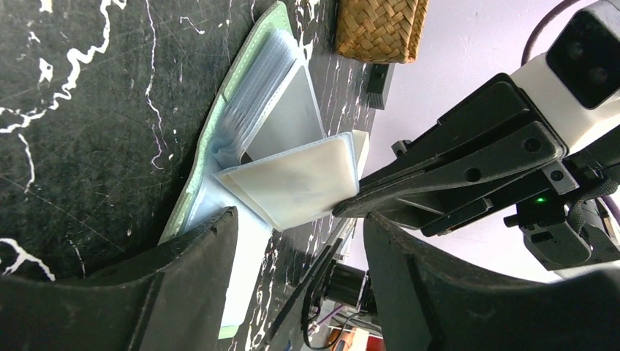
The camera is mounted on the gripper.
distance from pixel (545, 85) to pixel (431, 115) (centimeters): 52
camera range to pixel (489, 100) (centimeters): 18
pixel (436, 159) camera range (centimeters): 19
pixel (77, 97) distance from pixel (436, 159) (centimeters): 18
